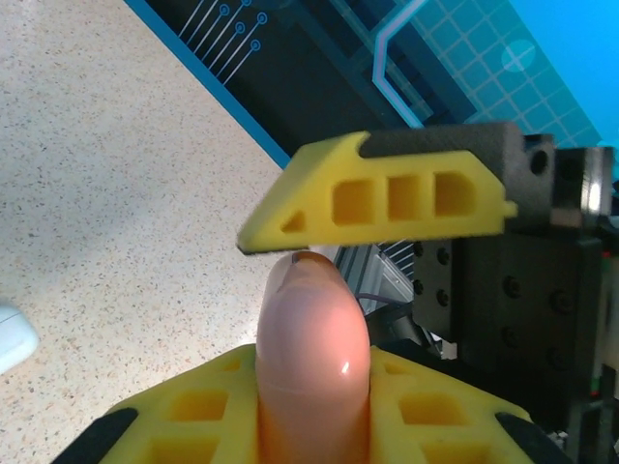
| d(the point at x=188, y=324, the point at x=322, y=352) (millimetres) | 355 |
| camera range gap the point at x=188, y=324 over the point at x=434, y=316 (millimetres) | 243 |
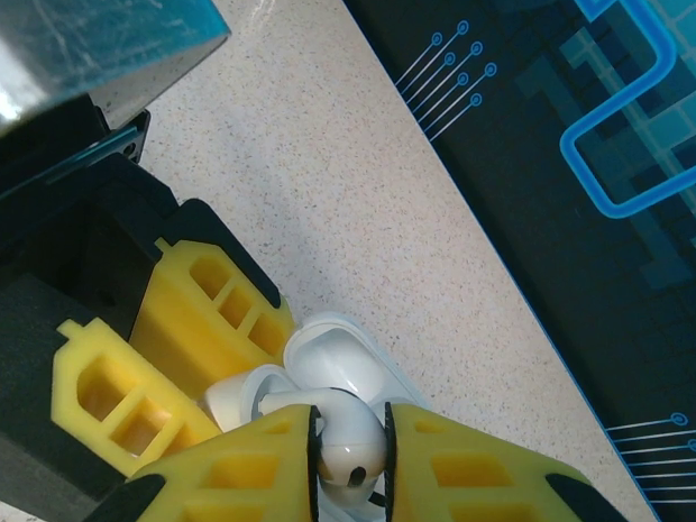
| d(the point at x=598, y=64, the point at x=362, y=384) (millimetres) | 564 |
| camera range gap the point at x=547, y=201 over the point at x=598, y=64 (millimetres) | 87 |
